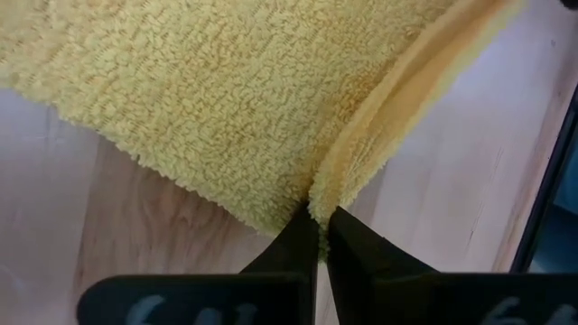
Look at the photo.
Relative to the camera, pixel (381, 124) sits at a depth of 111 mm.
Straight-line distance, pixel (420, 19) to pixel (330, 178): 71 mm.
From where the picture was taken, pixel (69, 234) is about 81 mm away.
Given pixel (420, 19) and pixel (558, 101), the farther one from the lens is pixel (558, 101).
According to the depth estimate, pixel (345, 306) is 76 mm from the camera.
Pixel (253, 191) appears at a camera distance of 96 mm.
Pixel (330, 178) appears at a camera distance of 102 mm.
